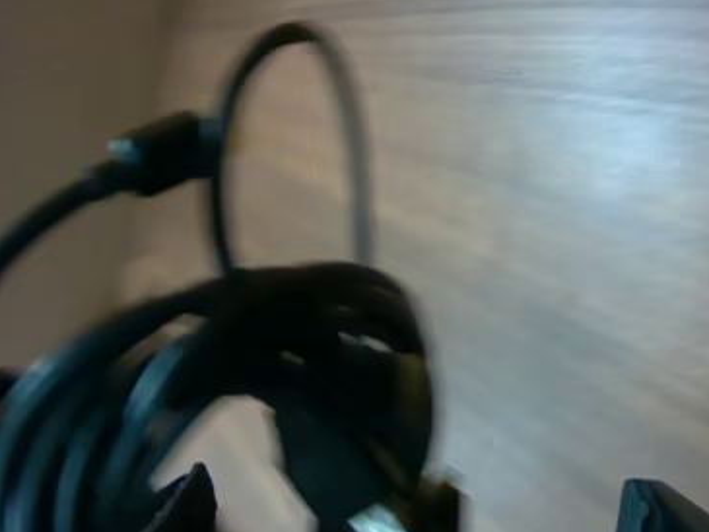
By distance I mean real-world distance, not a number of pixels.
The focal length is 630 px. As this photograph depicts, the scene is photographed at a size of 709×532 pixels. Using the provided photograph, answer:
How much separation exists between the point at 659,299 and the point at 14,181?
800mm

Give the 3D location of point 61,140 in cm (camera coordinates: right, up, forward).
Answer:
(-36.8, 15.8, 84.4)

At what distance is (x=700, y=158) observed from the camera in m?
0.261

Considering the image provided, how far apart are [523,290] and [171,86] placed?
61.1 centimetres

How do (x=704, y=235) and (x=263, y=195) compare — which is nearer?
(x=704, y=235)

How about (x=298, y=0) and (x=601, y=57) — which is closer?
(x=601, y=57)

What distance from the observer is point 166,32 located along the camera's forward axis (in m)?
0.838

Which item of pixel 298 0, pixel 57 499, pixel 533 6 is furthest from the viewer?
pixel 298 0

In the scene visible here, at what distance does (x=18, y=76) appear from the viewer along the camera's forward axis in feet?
2.615

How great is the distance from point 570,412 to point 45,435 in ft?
0.817

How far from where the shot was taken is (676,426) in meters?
0.260

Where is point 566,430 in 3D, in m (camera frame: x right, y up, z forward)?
(0.108, -0.083, 0.308)

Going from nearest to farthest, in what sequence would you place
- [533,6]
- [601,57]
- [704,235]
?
[704,235]
[601,57]
[533,6]

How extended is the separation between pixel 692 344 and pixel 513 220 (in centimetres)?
12.0

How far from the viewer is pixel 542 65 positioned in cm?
33.6

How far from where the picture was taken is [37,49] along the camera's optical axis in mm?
798

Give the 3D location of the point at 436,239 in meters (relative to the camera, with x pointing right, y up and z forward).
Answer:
(0.053, 0.016, 0.397)

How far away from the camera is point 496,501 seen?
1.122 ft

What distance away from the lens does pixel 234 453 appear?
608mm

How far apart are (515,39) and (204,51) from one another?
470mm

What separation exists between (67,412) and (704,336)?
241mm

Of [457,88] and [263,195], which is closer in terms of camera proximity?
[457,88]

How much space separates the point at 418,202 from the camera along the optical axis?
0.412 m
